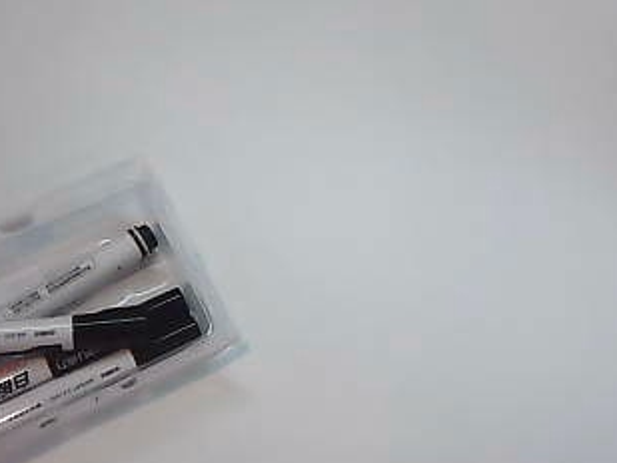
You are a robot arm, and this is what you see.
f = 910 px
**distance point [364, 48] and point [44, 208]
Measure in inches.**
about 7.5 in

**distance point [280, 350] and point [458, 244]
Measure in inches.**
about 4.1 in

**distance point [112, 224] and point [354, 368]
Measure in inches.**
about 5.4 in

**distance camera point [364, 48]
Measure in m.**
about 0.503 m

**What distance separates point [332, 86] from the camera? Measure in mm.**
about 490 mm

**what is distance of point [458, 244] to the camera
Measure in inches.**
about 17.7 in

